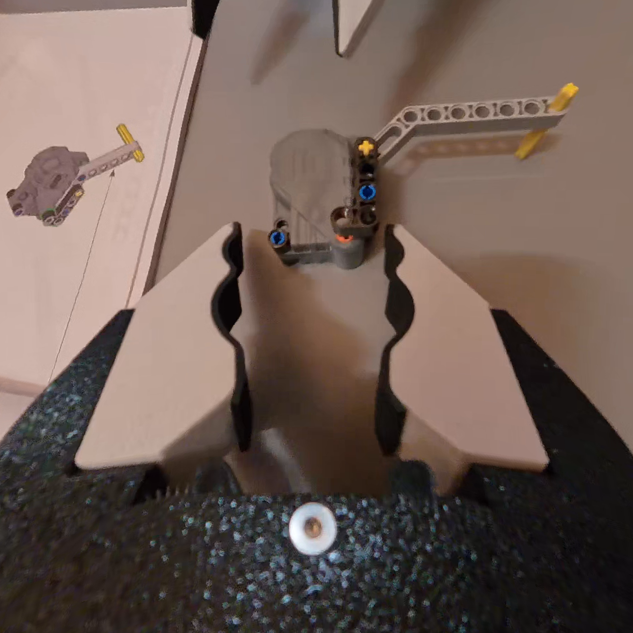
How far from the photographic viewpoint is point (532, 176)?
149mm

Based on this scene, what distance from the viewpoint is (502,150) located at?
0.152 m

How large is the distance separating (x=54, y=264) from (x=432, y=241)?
0.532ft

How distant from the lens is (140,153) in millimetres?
169

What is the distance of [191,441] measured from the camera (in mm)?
68

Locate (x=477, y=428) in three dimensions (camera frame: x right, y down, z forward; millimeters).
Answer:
(28, 19, 70)

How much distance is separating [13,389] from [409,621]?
17.0 cm

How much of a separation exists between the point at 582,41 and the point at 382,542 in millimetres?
212

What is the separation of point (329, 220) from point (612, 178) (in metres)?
0.116

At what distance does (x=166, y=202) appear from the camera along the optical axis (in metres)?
0.164

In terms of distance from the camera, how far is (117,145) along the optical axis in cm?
17.1

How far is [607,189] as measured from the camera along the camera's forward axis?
14.5 cm

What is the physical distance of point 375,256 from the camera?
0.498 ft

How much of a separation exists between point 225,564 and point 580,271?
0.150 meters

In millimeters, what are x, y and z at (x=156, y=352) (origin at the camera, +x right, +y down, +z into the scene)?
(-34, 7, 83)

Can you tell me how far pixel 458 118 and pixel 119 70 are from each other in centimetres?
16.8

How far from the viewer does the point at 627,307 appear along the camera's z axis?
0.454 ft

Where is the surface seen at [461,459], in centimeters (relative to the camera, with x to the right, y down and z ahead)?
(2.4, 2.3, 6.6)
